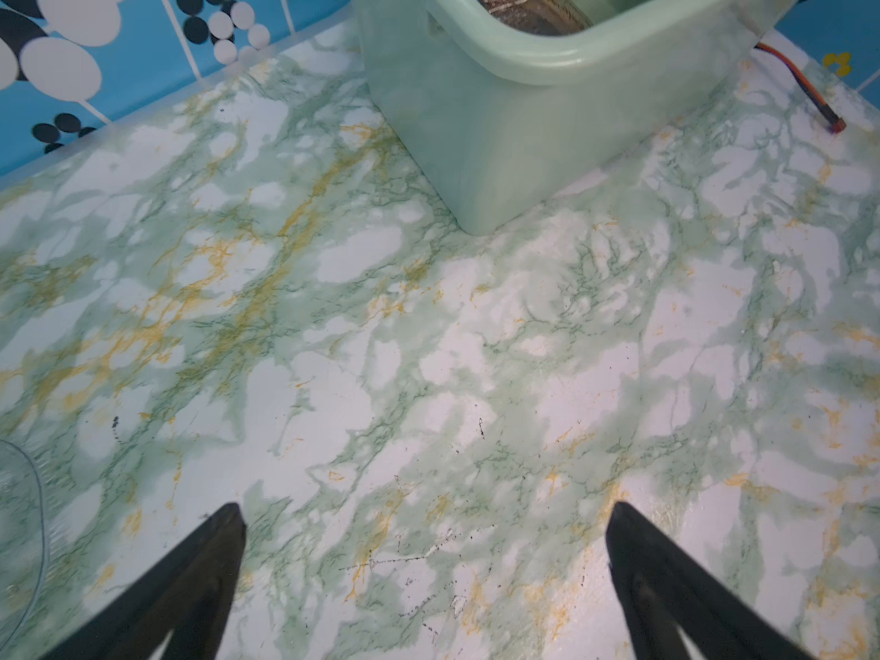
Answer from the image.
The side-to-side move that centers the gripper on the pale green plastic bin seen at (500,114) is 1.8 inches to the right.
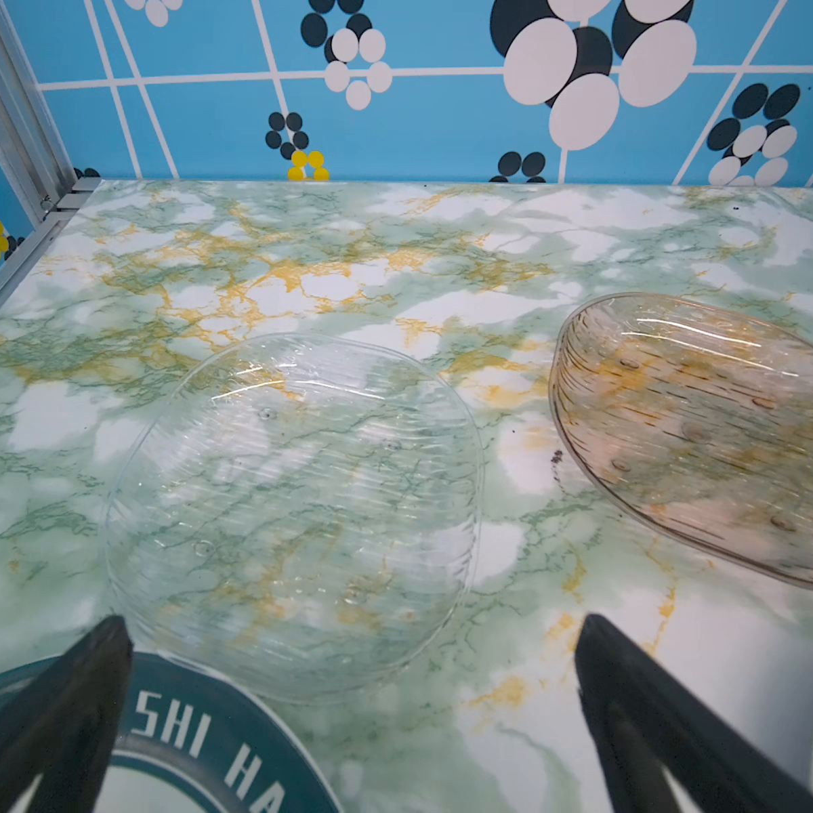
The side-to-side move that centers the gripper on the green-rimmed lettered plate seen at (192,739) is 1.9 inches to the left.
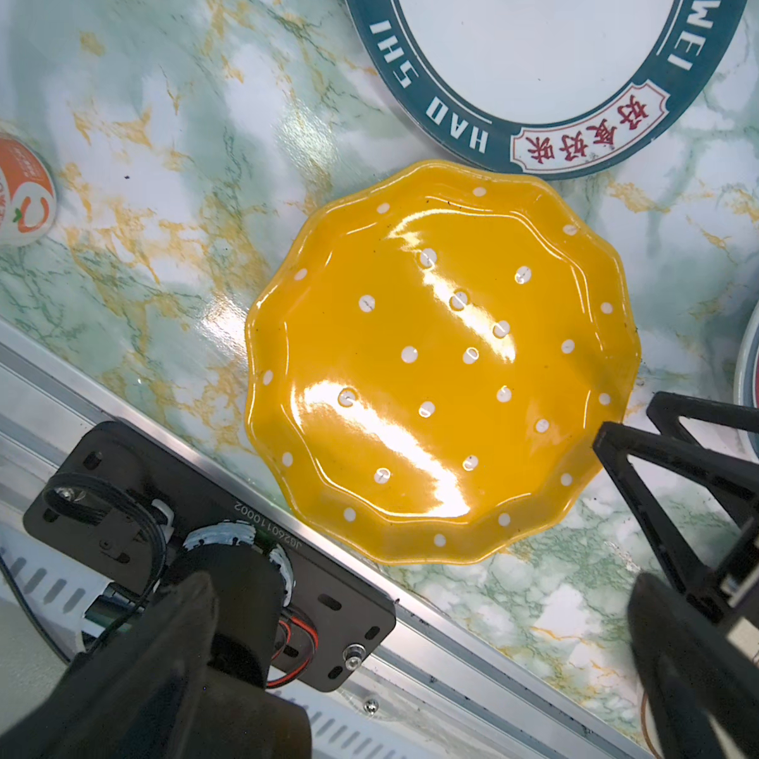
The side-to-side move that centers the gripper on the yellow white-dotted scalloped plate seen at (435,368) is 0.5 inches to the right.
